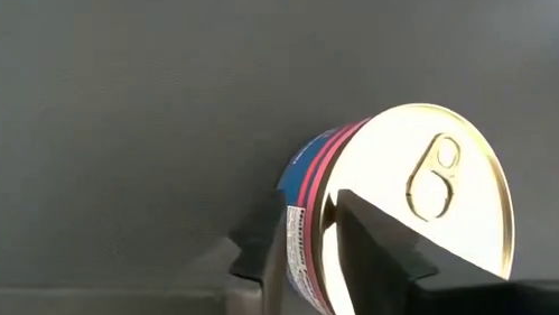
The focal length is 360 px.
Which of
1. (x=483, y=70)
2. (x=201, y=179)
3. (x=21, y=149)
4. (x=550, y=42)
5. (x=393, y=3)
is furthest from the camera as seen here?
(x=550, y=42)

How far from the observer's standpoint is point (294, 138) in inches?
5.82

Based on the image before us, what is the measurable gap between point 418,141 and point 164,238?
91 millimetres

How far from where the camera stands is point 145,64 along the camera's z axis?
12.4cm

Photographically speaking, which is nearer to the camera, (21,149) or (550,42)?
(21,149)

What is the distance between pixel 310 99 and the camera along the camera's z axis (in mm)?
152

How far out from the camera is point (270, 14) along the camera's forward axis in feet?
0.477

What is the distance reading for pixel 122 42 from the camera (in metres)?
0.121

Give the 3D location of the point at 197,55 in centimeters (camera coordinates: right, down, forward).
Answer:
(-3.0, -3.7, 13.2)

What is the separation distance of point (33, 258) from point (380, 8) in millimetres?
170

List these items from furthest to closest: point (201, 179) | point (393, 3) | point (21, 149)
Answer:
1. point (393, 3)
2. point (201, 179)
3. point (21, 149)

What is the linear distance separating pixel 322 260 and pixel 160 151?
65 millimetres

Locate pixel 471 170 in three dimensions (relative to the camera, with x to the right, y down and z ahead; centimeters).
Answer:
(6.8, 0.5, 13.0)

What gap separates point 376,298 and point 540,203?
0.197 metres

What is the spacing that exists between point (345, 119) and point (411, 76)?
4.6 cm

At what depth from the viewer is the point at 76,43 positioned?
0.376ft

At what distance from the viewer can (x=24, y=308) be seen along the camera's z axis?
0.034 m

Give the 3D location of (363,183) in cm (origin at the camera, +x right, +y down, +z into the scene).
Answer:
(2.5, 0.8, 11.1)

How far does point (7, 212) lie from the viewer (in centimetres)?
10.5

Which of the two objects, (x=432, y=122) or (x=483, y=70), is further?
(x=483, y=70)

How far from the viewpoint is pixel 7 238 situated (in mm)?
105

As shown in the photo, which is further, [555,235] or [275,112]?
[555,235]

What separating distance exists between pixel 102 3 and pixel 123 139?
0.151 ft
